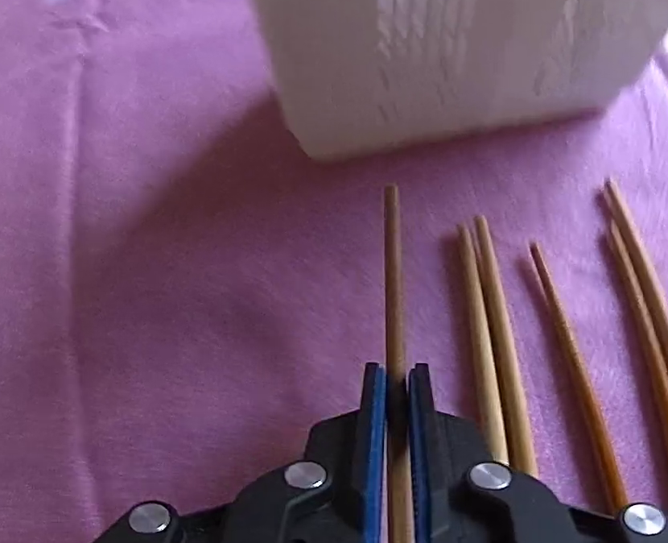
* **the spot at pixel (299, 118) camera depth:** 15.0 centimeters
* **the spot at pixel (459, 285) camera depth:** 15.7 centimeters
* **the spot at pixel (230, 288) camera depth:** 16.4 centimeters
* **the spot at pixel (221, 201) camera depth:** 17.5 centimeters
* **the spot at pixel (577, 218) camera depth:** 16.1 centimeters
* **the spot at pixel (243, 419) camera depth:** 15.0 centimeters
